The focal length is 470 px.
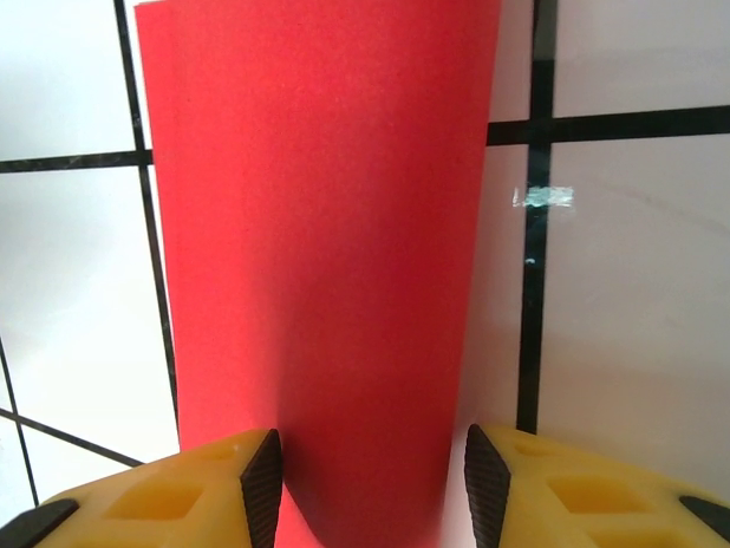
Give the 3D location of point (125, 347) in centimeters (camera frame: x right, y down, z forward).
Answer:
(-7.5, 2.3, 14.5)

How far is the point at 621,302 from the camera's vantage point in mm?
78

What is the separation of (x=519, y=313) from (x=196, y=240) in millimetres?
69

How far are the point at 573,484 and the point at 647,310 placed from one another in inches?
1.21

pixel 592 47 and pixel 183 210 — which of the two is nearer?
pixel 592 47

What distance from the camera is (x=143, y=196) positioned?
0.126m

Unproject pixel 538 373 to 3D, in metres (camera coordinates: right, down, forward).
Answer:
(0.032, 0.019, 0.087)

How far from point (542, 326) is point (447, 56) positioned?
0.161 ft

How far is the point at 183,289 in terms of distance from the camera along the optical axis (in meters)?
0.114

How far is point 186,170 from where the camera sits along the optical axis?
3.89 inches

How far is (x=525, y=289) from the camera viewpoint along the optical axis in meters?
0.085

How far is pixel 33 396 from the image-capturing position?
7.07 inches

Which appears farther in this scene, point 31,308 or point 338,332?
point 31,308

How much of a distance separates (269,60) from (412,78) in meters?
0.026

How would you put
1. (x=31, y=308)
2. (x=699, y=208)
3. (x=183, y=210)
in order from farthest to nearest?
(x=31, y=308) → (x=183, y=210) → (x=699, y=208)

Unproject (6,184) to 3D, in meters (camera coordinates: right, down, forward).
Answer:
(-0.121, -0.030, 0.155)

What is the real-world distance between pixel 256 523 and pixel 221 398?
0.039 metres

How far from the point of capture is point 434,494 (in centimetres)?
9.3

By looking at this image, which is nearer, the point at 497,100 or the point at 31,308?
the point at 497,100

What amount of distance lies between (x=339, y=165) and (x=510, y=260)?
35 millimetres

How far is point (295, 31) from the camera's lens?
7.6cm

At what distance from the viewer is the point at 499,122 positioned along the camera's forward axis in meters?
0.081

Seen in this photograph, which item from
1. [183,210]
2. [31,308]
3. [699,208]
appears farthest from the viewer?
[31,308]
